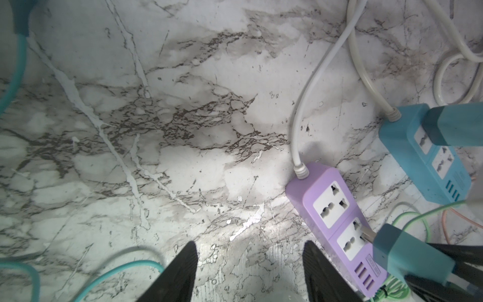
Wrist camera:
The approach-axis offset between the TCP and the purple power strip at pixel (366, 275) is 4.6 centimeters.
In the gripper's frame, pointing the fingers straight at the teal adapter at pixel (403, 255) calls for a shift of 11.9 centimeters to the right and 3.4 centimeters down.
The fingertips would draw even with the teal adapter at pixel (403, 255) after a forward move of 1.9 centimeters.
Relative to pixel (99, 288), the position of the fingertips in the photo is higher.
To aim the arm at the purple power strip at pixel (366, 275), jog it 13.1 centimeters to the right and 10.6 centimeters down.
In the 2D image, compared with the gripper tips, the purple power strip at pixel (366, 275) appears lower.
